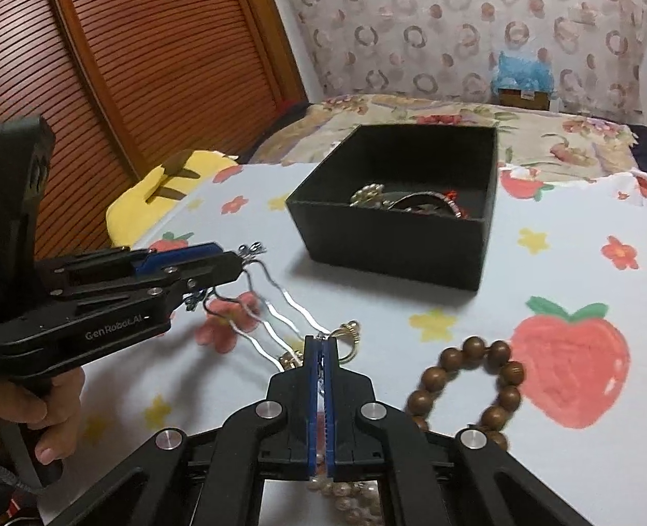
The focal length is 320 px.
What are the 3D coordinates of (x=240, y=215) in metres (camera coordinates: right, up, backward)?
(-0.089, 0.051, -0.335)

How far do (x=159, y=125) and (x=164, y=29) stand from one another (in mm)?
339

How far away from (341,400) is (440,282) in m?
0.13

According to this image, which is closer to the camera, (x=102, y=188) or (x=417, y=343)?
(x=417, y=343)

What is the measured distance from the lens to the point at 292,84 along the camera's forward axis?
198.2 centimetres

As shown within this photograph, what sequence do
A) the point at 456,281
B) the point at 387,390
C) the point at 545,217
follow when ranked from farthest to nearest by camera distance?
the point at 545,217, the point at 456,281, the point at 387,390

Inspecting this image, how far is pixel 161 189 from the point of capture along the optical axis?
0.66m

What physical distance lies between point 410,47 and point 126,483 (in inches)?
85.12

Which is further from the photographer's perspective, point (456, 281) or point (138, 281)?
point (456, 281)

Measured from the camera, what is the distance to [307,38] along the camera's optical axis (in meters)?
1.84

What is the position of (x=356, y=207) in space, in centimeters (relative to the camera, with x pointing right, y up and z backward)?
(1.9, 3.2, -18.2)

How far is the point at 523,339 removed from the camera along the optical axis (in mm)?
150

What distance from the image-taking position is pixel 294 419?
79 millimetres

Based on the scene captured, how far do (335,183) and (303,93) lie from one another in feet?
7.26

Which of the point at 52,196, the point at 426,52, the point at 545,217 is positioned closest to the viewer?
the point at 545,217

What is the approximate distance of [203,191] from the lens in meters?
0.42

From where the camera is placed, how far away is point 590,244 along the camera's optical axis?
17.4cm

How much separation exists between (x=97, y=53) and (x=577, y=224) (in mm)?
1058

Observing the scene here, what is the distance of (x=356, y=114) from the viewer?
3.909 ft

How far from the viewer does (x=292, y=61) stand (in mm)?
1957

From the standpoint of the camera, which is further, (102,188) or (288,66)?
(288,66)

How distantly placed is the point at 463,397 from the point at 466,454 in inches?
3.62

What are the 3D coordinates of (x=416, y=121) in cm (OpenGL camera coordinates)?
(35.2, 53.9, -109.3)
